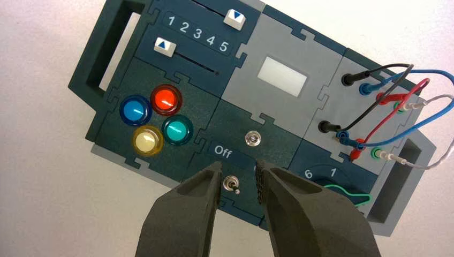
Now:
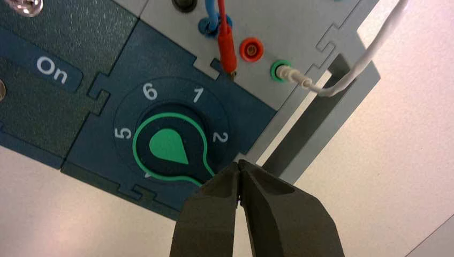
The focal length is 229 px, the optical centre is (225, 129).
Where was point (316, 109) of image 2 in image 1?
[399, 170]
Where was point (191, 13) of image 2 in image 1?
[328, 132]
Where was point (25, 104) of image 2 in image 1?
[246, 189]
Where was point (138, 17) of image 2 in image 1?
[302, 138]
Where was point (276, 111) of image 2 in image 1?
[378, 175]
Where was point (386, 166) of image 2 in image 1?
out of view
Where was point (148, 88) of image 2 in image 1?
[307, 172]
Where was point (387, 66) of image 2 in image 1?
[431, 130]
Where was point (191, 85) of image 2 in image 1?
[330, 167]
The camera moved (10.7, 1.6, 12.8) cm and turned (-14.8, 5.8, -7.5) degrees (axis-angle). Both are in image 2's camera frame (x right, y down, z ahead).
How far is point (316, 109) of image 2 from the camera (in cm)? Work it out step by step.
Match in image 1: (399, 170)
Lens distortion: small
Corrected for the turn = (399, 170) rotated by (14.8, -5.8, 7.5) degrees = (359, 129)
Parallax in x = 359 - 316 = 43 px
Pixels from centre = 359 - 225 = 134 px
Depth = (focal length * move right - pixels from centre * move ahead) / parallax = (229 * 10.7 - 134 * 12.8) / 43 = (2450.3 - 1715.2) / 43 = 735.1 / 43 = 17.1 cm
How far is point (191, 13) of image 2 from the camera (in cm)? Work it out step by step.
Match in image 1: (328, 132)
Lens distortion: small
Corrected for the turn = (328, 132) rotated by (14.8, -5.8, 7.5) degrees = (306, 85)
Parallax in x = 306 - 191 = 115 px
Pixels from centre = 306 - 225 = 81 px
Depth = (focal length * move right - pixels from centre * move ahead) / parallax = (229 * 10.7 - 81 * 12.8) / 115 = (2450.3 - 1036.8) / 115 = 1413.5 / 115 = 12.3 cm
